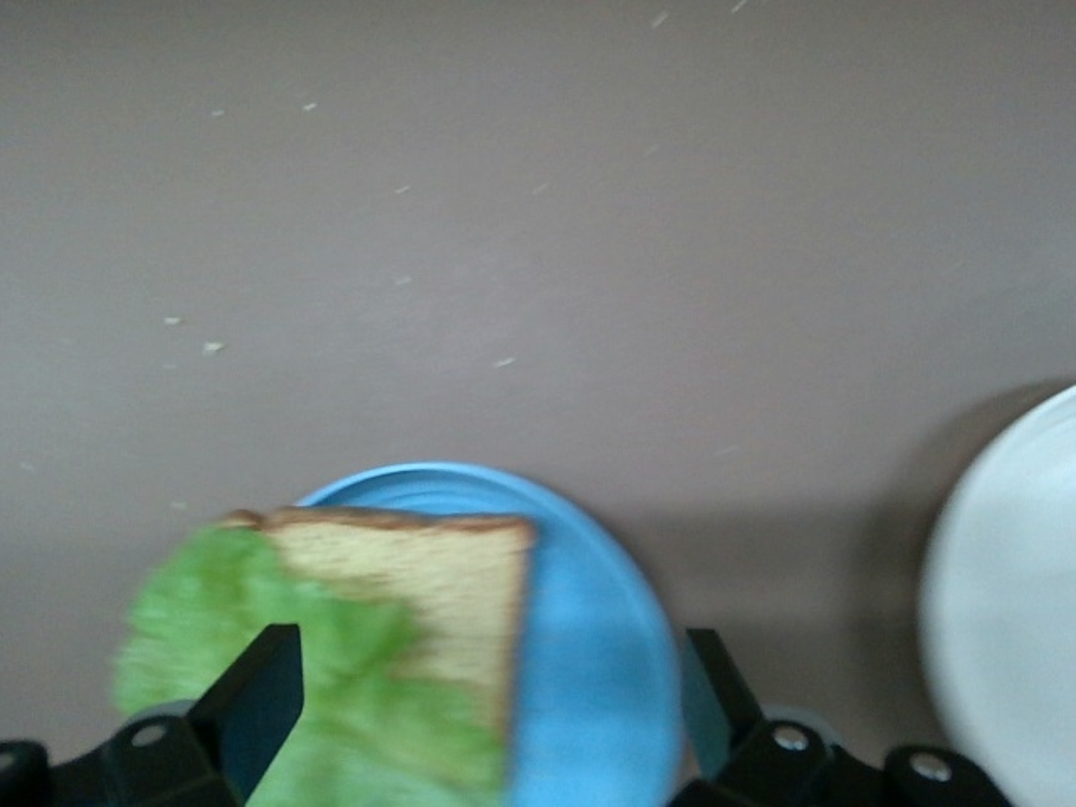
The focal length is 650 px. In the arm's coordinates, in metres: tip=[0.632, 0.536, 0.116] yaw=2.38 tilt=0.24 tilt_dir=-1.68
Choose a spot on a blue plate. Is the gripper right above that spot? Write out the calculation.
Blue plate: at (599, 738)
Spot straight below the gripper: (554, 568)
Offset right in the image ≈ 0.018 m
Offset up in the image ≈ -0.071 m
Image right, in the arm's axes = (cos(yaw), sin(yaw)) = (cos(2.38), sin(2.38)) = (-0.724, 0.690)
Image up, in the arm's axes = (-sin(yaw), cos(yaw)) = (-0.690, -0.724)
Move = offset right × image right + offset up × image up = 0.018 × (-0.724, 0.690) + (-0.071) × (-0.690, -0.724) = (0.036, 0.064) m
New position = tip + move = (0.632, 0.536) + (0.036, 0.064) = (0.668, 0.600) m
Distance to move = √(0.036² + 0.064²) = 0.073 m
Lined up (within 0.02 m)? 0.073 ≥ 0.02, so no
